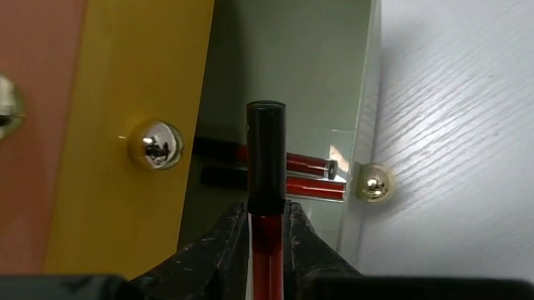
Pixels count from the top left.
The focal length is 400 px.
distance, fingertips to the small metal knob at column 155, row 144 = 57 mm
approach-axis distance from the jaw tips to the black cap at column 265, row 114 = 12 mm
forward distance from fingertips along the approach axis to the shiny gold knob at column 376, row 187 = 44 mm
